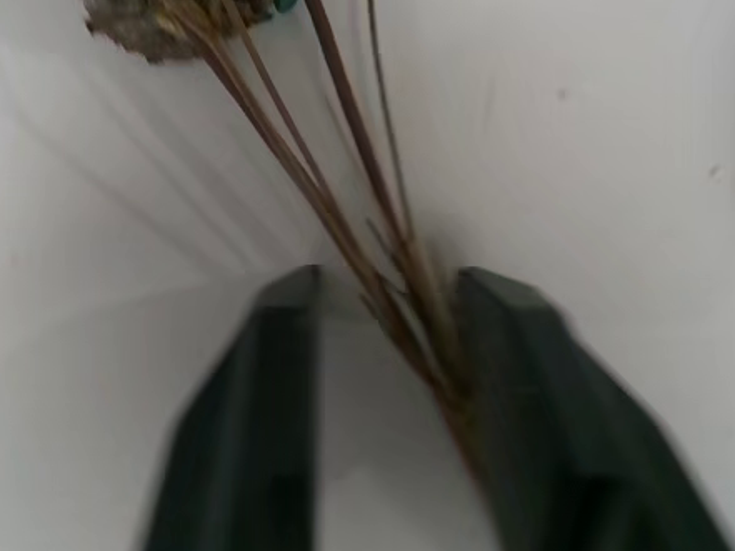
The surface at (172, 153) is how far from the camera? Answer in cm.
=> 10.6 cm.
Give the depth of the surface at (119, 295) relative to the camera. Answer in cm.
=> 10.5 cm.
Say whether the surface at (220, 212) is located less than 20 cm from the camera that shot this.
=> Yes.
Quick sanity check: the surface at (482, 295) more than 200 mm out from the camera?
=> No.
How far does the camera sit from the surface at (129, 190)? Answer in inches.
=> 4.2 in.
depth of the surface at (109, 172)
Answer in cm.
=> 10.6 cm.
